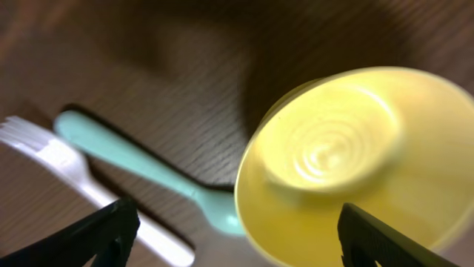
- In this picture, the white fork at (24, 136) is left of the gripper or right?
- Left, judging by the image.
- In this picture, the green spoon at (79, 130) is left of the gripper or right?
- Left, judging by the image.
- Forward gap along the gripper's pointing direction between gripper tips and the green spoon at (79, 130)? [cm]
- Roughly 6.6cm.
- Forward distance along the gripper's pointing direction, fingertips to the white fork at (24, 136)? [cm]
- 6.9cm in the pointing direction.
